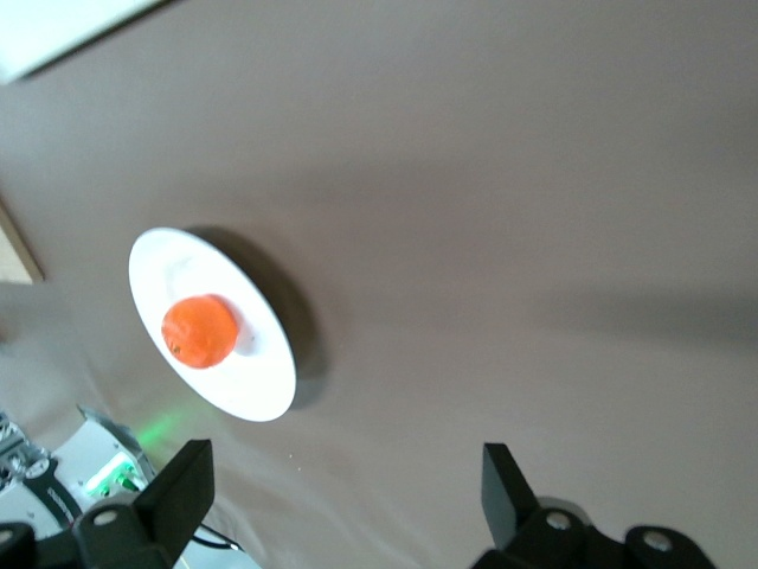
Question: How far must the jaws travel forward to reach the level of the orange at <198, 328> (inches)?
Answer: roughly 11.0 inches

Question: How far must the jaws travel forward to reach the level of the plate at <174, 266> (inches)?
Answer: roughly 12.6 inches

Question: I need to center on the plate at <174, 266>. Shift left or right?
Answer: left

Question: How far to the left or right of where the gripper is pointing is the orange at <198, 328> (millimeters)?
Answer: 164 millimeters left

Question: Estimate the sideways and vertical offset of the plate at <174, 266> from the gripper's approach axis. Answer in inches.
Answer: 7.9 inches left; 1.7 inches up

